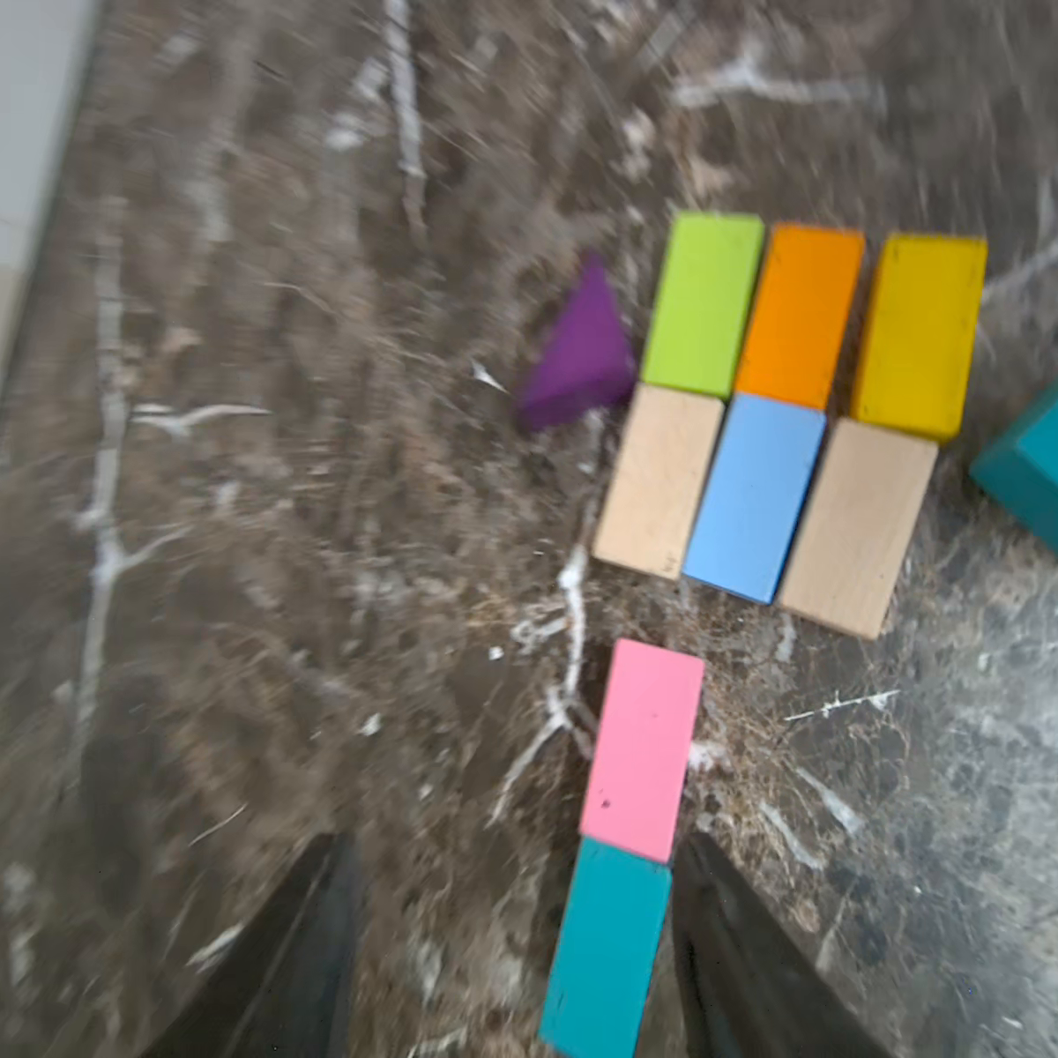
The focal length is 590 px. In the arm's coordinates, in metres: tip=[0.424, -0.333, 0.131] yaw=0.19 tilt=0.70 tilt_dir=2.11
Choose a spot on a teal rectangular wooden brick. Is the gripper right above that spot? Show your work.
Teal rectangular wooden brick: pixel (602, 947)
Spot straight below the gripper: (597, 750)
Error right in the picture ≈ 0.000 m
Error up in the picture ≈ -0.056 m
Picture right, in the arm's axes = (cos(yaw), sin(yaw)) = (cos(0.19), sin(0.19)) = (0.982, 0.189)
Picture up, in the arm's axes = (-sin(yaw), cos(yaw)) = (-0.189, 0.982)
Move = error right · picture right + error up · picture up = 0.000 · (0.982, 0.189) + (-0.056) · (-0.189, 0.982) = (0.011, -0.055) m
Goal = tip + move = (0.424, -0.333) + (0.011, -0.055) = (0.435, -0.388) m
Length of the move = √(0.011² + (-0.055)²) = 0.056 m
Lined up (within 0.02 m)? 0.056 ≥ 0.02, so no
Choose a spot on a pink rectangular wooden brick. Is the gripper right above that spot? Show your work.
Pink rectangular wooden brick: pixel (646, 749)
Spot straight below the gripper: (597, 750)
Error right in the picture ≈ 0.015 m
Error up in the picture ≈ 0.001 m
Picture right, in the arm's axes = (cos(yaw), sin(yaw)) = (cos(0.19), sin(0.19)) = (0.982, 0.189)
Picture up, in the arm's axes = (-sin(yaw), cos(yaw)) = (-0.189, 0.982)
Move = error right · picture right + error up · picture up = 0.015 · (0.982, 0.189) + 0.001 · (-0.189, 0.982) = (0.015, 0.004) m
Goal = tip + move = (0.424, -0.333) + (0.015, 0.004) = (0.439, -0.329) m
Length of the move = √(0.015² + 0.004²) = 0.016 m
Lined up (within 0.02 m)? 0.016 < 0.02, so yes
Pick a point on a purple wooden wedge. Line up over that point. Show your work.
Purple wooden wedge: pixel (574, 352)
Spot straight below the gripper: (597, 750)
Error right in the picture ≈ -0.003 m
Error up in the picture ≈ 0.124 m
Picture right, in the arm's axes = (cos(yaw), sin(yaw)) = (cos(0.19), sin(0.19)) = (0.982, 0.189)
Picture up, in the arm's axes = (-sin(yaw), cos(yaw)) = (-0.189, 0.982)
Move = error right · picture right + error up · picture up = -0.003 · (0.982, 0.189) + 0.124 · (-0.189, 0.982) = (-0.026, 0.121) m
Goal = tip + move = (0.424, -0.333) + (-0.026, 0.121) = (0.398, -0.212) m
Length of the move = √((-0.026)² + 0.121²) = 0.124 m
Lined up before moving (within 0.02 m)? 0.124 ≥ 0.02, so no
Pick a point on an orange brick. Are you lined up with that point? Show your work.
Orange brick: pixel (800, 316)
Spot straight below the gripper: (597, 750)
Error right in the picture ≈ 0.072 m
Error up in the picture ≈ 0.134 m
Picture right, in the arm's axes = (cos(yaw), sin(yaw)) = (cos(0.19), sin(0.19)) = (0.982, 0.189)
Picture up, in the arm's axes = (-sin(yaw), cos(yaw)) = (-0.189, 0.982)
Move = error right · picture right + error up · picture up = 0.072 · (0.982, 0.189) + 0.134 · (-0.189, 0.982) = (0.045, 0.145) m
Goal = tip + move = (0.424, -0.333) + (0.045, 0.145) = (0.469, -0.188) m
Length of the move = √(0.045² + 0.145²) = 0.152 m
Lined up (within 0.02 m)? 0.152 ≥ 0.02, so no
